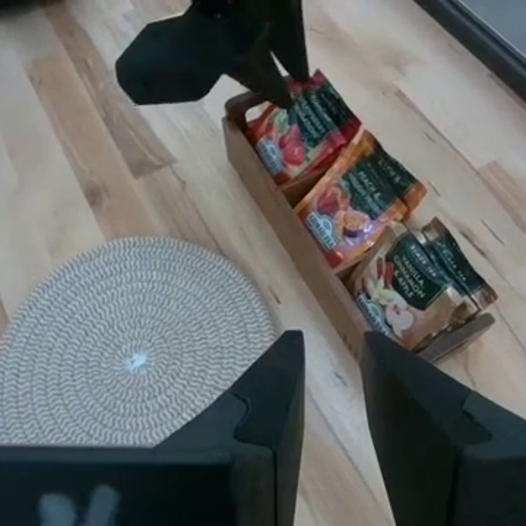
- Is the wooden tray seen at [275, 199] on the gripper's right or left side?
= left
